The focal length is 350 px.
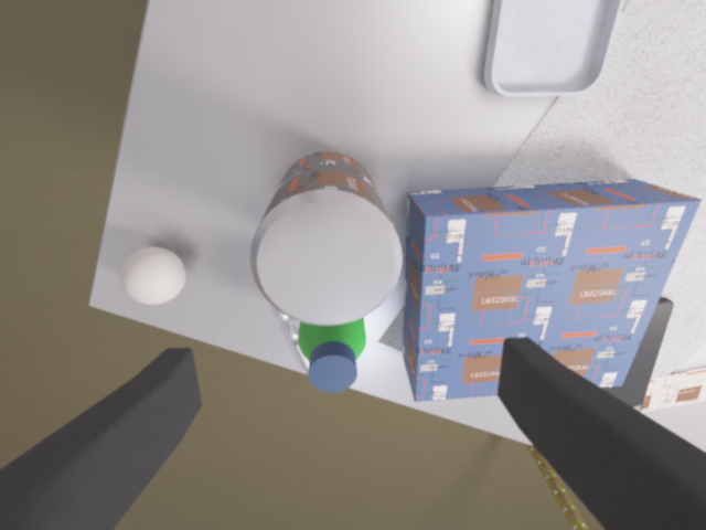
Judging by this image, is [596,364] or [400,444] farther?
[400,444]

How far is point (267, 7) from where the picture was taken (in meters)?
0.208

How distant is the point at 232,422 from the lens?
1.527 meters

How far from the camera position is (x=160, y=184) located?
25.2cm

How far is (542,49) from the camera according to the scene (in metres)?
0.223

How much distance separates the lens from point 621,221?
0.224 meters

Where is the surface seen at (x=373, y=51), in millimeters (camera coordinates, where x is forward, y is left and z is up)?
(222, -13, 136)

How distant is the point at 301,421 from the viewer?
1550 mm

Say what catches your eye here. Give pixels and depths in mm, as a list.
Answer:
- card (675, 390): 383 mm
- ball (152, 275): 242 mm
- box (534, 278): 240 mm
- can (325, 243): 161 mm
- bottle (332, 353): 206 mm

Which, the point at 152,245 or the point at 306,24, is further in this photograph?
the point at 152,245

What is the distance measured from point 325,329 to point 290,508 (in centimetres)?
207.7

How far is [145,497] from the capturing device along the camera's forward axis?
5.686 ft

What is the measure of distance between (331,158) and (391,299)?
0.140 meters

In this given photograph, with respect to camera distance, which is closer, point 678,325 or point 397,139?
point 397,139

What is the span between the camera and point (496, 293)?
0.801ft

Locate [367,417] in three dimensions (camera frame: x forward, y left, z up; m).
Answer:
(1.565, -0.067, -0.686)

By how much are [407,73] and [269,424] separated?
1611 mm

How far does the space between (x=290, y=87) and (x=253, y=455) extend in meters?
1.784
